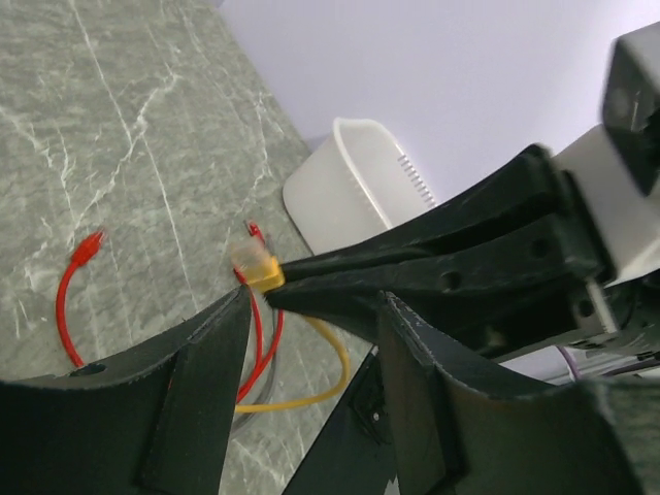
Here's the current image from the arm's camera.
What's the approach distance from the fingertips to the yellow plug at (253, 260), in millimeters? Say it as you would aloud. thirteen millimetres
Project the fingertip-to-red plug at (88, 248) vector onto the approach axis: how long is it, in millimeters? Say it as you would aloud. one hundred forty-three millimetres
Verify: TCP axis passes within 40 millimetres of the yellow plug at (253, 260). yes
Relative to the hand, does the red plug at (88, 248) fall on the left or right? left
